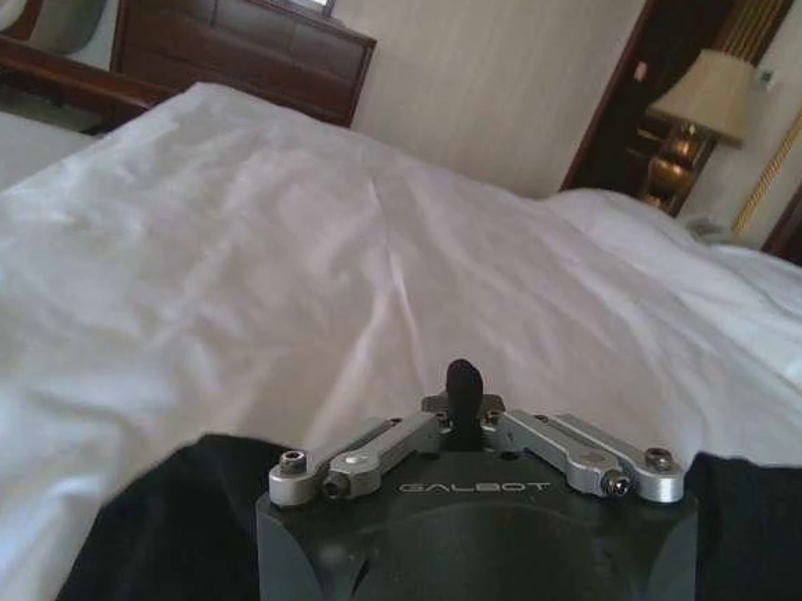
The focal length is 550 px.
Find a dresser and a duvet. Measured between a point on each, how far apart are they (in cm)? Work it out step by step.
Dresser: pixel (233, 39), depth ~ 261.5 cm
Duvet: pixel (330, 258), depth ~ 63.1 cm
Difference across the image ~ 140.0 cm
Depth difference = 261.5 - 63.1 = 198.4 cm
Distance = sqrt(difference across the image**2 + depth difference**2) = sqrt(140.0**2 + 198.4**2) = 242.8 cm
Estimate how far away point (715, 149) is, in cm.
259.8
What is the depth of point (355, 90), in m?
2.835
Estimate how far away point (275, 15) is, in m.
2.615
